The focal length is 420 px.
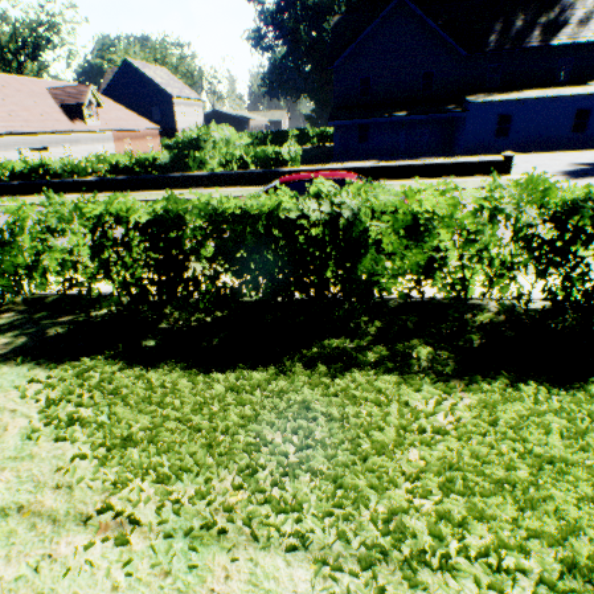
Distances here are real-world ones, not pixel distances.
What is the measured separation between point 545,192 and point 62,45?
62.6 metres

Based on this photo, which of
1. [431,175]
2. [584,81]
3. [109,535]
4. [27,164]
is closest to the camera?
[109,535]

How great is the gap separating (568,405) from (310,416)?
2448 mm

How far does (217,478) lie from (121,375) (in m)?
2.17

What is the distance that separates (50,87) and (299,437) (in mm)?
45131

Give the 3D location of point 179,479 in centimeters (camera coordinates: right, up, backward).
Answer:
(-100, -155, -337)

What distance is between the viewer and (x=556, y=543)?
8.90 feet

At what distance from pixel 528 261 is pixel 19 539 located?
6.05 metres

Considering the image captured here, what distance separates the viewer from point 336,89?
38.4m

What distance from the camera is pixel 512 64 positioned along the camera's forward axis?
1420 inches

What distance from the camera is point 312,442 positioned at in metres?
3.69

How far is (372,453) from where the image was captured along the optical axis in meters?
3.52

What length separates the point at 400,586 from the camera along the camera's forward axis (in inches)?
96.7

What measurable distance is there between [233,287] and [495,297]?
3905mm

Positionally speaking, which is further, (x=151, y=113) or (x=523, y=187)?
(x=151, y=113)

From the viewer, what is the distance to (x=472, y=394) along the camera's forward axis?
4.34 metres

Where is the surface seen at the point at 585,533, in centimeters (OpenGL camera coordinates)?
(195, -162, -283)

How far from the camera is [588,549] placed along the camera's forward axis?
2.68 m

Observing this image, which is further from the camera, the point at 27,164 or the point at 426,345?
the point at 27,164

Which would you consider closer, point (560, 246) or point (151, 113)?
point (560, 246)

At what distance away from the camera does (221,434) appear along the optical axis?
391 centimetres

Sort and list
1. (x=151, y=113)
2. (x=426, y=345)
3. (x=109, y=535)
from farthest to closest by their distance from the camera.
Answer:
(x=151, y=113), (x=426, y=345), (x=109, y=535)

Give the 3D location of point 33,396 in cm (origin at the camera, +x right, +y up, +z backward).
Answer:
(-301, -114, -457)
